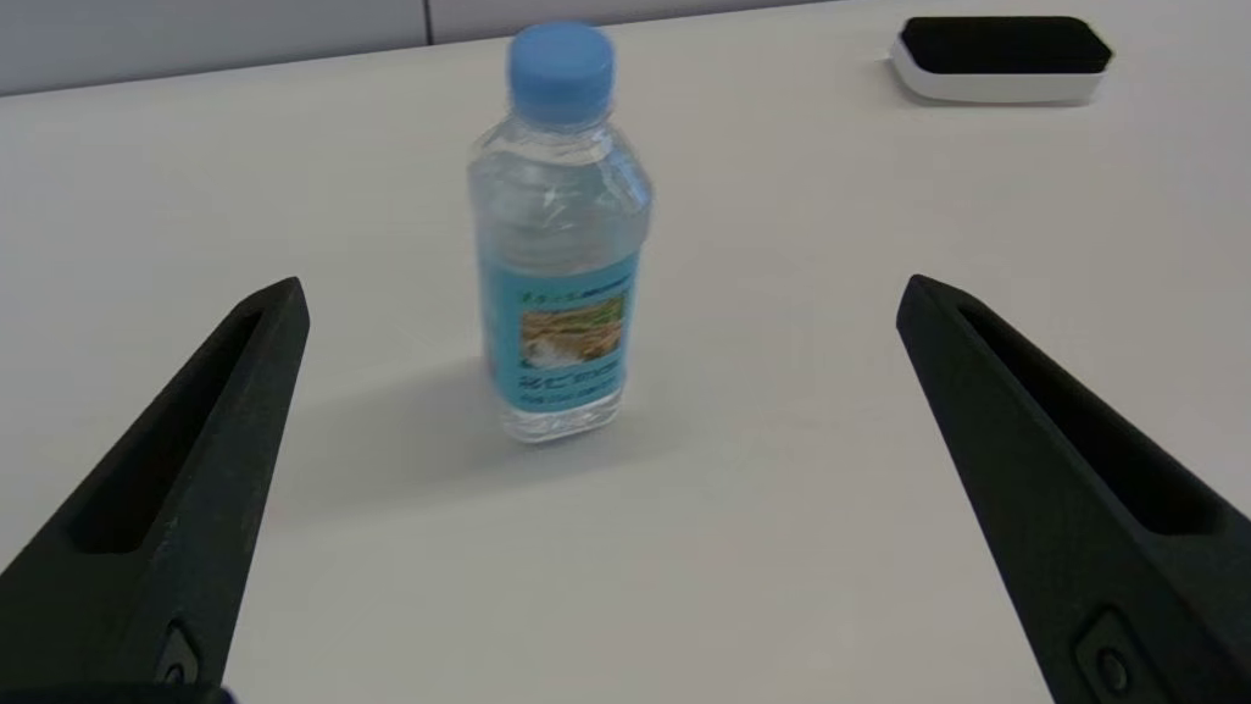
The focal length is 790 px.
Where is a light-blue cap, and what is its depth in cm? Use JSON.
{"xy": [561, 50], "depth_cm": 23.2}
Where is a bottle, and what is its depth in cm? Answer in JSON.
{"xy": [556, 178], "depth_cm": 24.7}
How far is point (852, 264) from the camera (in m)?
0.421
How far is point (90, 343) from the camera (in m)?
0.382
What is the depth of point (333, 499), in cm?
33.0
